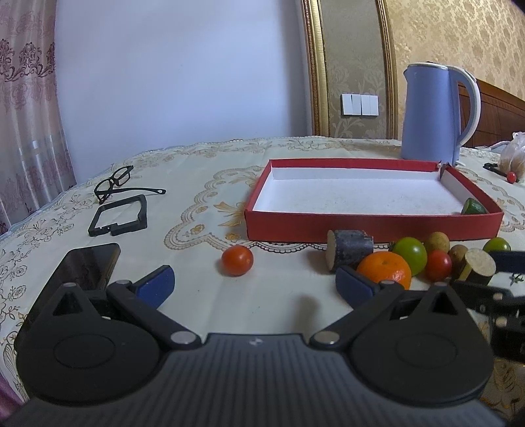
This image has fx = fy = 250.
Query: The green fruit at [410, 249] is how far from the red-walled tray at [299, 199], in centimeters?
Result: 18.1
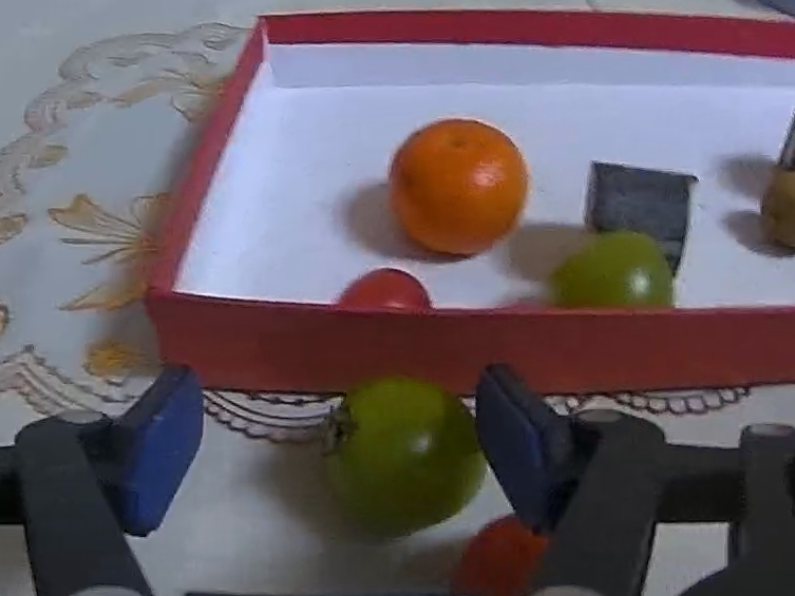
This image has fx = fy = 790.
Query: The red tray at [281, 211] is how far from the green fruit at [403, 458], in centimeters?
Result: 14.2
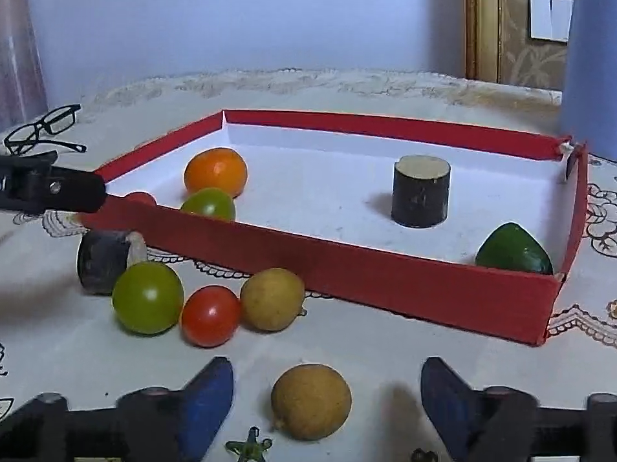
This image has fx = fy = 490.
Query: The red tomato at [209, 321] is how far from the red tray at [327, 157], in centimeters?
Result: 22.8
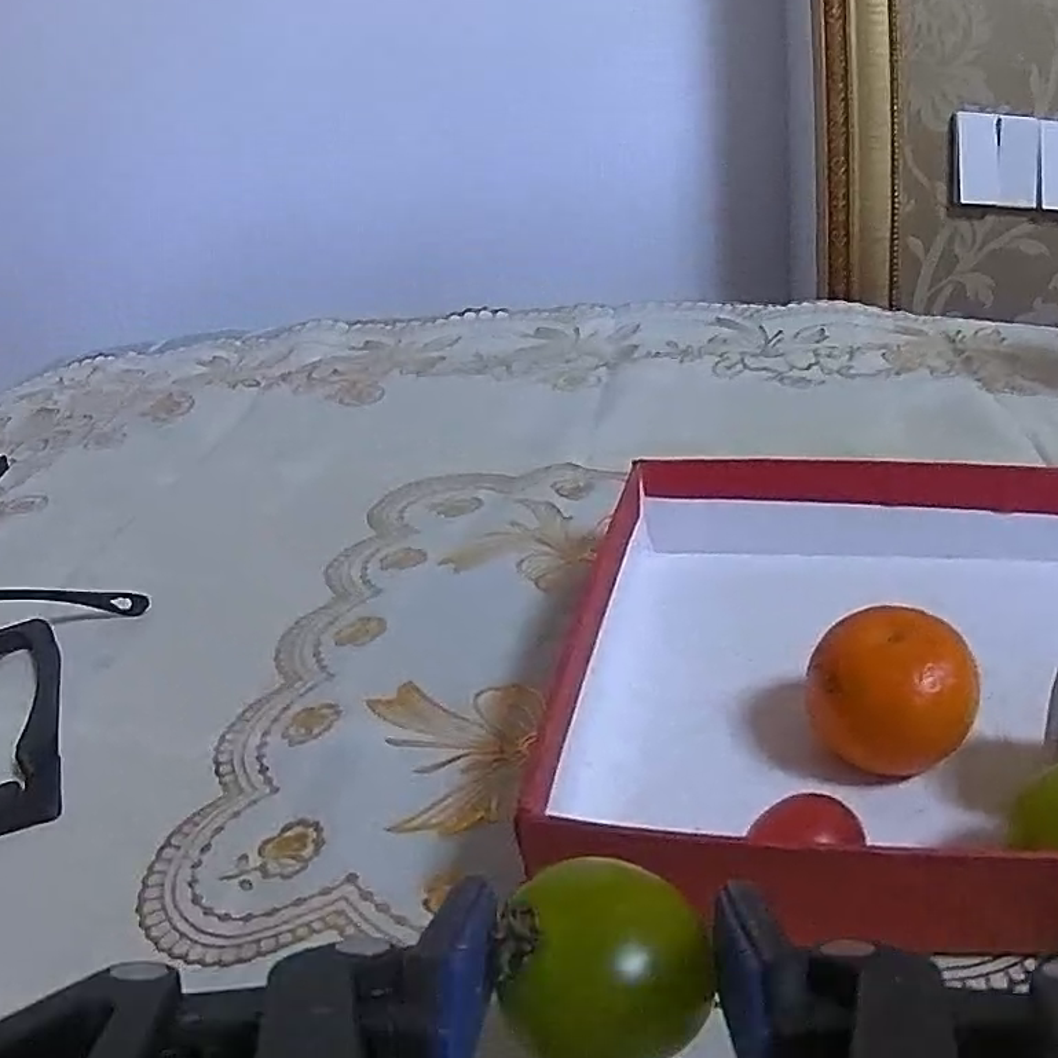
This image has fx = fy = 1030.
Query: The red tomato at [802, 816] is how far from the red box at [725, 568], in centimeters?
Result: 15.6
